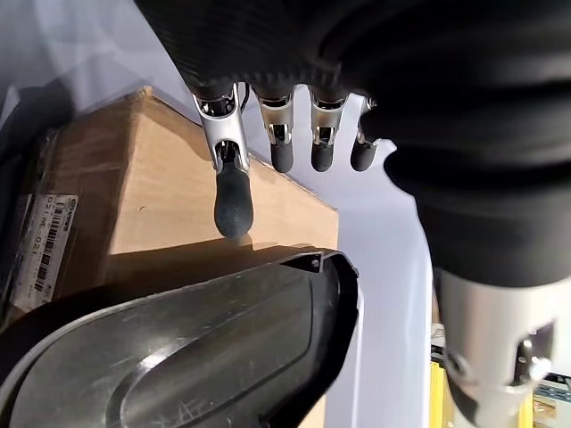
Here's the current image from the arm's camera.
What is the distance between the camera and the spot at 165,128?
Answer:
16.1cm
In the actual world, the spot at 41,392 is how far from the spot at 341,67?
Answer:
15.8cm
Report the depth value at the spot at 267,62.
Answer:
7.1cm
